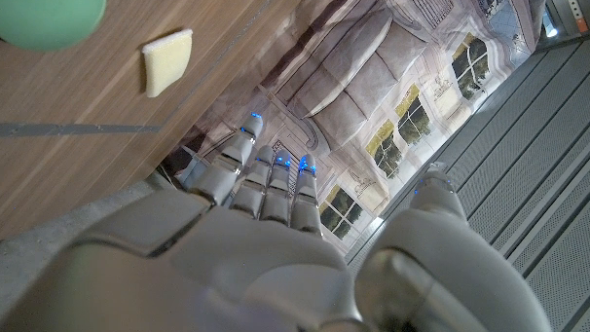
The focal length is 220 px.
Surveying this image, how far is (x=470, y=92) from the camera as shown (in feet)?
3.309

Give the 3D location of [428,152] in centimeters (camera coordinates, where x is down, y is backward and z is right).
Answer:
(-5.7, -99.0, 61.0)

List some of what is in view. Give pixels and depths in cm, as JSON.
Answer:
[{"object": "sticky note", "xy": [165, 59], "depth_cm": 32.3}, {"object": "green button", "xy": [40, 15], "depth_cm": 13.9}]

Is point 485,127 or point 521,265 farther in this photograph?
point 485,127

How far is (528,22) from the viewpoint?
101.0 cm

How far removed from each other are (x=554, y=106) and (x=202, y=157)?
2.340 metres

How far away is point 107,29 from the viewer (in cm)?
22.9

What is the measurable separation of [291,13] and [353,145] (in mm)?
509

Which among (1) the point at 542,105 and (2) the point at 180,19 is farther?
(1) the point at 542,105

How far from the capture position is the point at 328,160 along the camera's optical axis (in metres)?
0.923

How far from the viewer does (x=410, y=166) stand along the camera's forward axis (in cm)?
99.2

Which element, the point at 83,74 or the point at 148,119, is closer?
the point at 83,74

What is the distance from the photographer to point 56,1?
141 millimetres

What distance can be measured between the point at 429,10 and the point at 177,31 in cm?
102.5

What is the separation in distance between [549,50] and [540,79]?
0.411 meters

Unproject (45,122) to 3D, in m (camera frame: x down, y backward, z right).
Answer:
(-0.045, -0.247, -0.281)

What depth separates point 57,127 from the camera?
268mm

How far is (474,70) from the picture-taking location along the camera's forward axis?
98.6 centimetres
